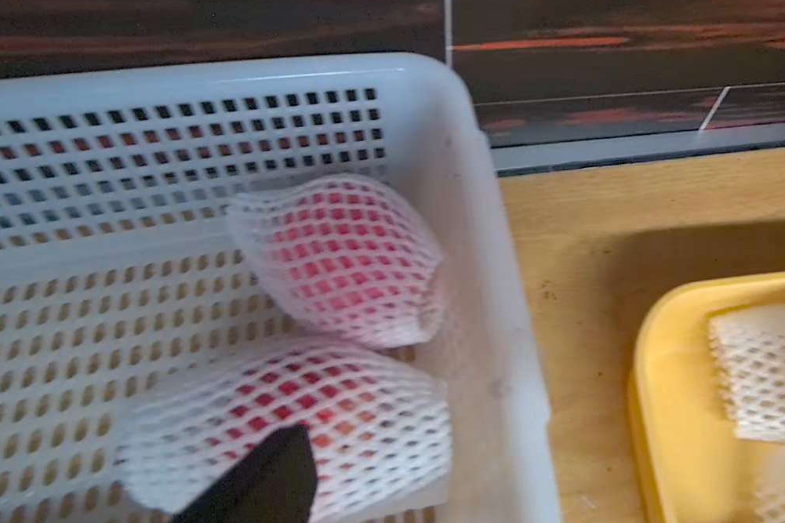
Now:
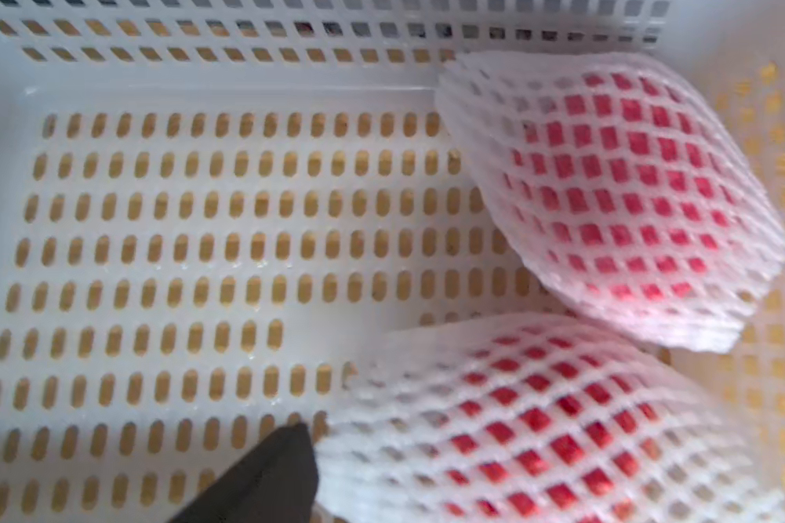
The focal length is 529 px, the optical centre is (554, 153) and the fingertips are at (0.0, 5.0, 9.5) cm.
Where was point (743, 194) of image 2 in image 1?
[408, 232]
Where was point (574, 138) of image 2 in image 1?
[306, 224]
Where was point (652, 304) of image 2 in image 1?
[359, 310]
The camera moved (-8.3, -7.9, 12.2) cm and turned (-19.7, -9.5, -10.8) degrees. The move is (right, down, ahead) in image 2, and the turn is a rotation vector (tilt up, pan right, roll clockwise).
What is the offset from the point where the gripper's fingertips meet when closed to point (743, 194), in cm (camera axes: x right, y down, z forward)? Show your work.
Same point in image 1: (408, 232)
Lens distortion: small
With the camera's turn undone = (408, 232) rotated by (19.7, 9.5, 10.8) degrees = (503, 29)
Shift in x = 503 − 743 = -240 px
Pixels from centre = 503 − 554 = -51 px
Depth = (focal length × move right − pixels from centre × move ahead) / shift = (529 × (-8.3) − (-51) × 12.2) / (-240) = (-4390.7 − (-622.2)) / (-240) = -3768.5 / (-240) = 15.7 cm
Right of the camera = (x − centre x) × depth / focal length = (743 − 554) × 15.7 / 529 = 5.6 cm
Down from the camera = (y − centre y) × depth / focal length = (194 − 153) × 15.7 / 529 = 1.2 cm
From the fingertips = (right, down, depth) − fingertips = (5.6, 1.2, 15.7) − (0.0, 5.0, 9.5) = (5.6, -3.8, 6.2) cm
Between the fingers? no
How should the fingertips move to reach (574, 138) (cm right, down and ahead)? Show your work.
Same point in image 1: (306, 224)
Lens distortion: small
With the camera's turn undone = (306, 224) rotated by (19.7, 9.5, 10.8) degrees = (410, 3)
Shift in x = 410 − 574 = -164 px
Pixels from centre = 410 − 554 = -144 px
Depth = (focal length × move right − pixels from centre × move ahead) / shift = (529 × (-8.3) − (-144) × 12.2) / (-164) = (-4390.7 − (-1756.8)) / (-164) = -2633.9 / (-164) = 16.1 cm
Right of the camera = (x − centre x) × depth / focal length = (574 − 554) × 16.1 / 529 = 0.6 cm
Down from the camera = (y − centre y) × depth / focal length = (138 − 153) × 16.1 / 529 = -0.5 cm
From the fingertips = (right, down, depth) − fingertips = (0.6, -0.5, 16.1) − (0.0, 5.0, 9.5) = (0.6, -5.5, 6.6) cm
Between the fingers? no
